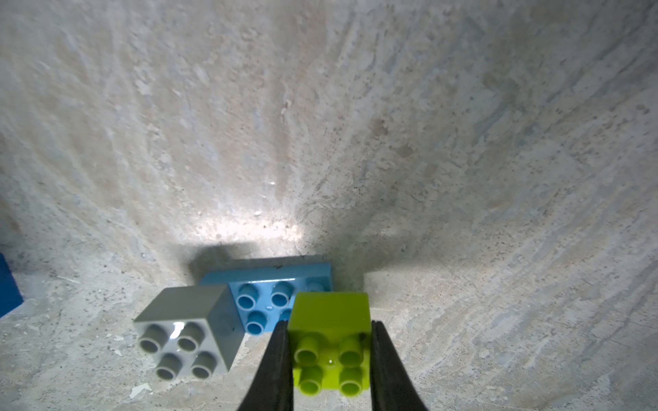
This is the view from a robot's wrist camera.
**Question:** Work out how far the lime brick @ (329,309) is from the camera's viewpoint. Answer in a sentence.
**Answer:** In camera coordinates, the lime brick @ (329,309) has a depth of 9.0 cm.

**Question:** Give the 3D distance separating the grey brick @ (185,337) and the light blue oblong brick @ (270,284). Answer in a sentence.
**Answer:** From the grey brick @ (185,337) to the light blue oblong brick @ (270,284) it is 3.5 cm.

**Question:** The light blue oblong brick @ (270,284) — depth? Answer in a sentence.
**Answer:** Looking through the camera, the light blue oblong brick @ (270,284) is about 10.6 cm away.

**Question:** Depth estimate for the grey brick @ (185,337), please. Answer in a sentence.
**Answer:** From the viewpoint of this photo, the grey brick @ (185,337) is 8.7 cm away.

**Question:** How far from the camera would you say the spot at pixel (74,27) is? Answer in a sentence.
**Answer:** The depth of the spot at pixel (74,27) is 8.1 cm.

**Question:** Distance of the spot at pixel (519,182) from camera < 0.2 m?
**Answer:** yes

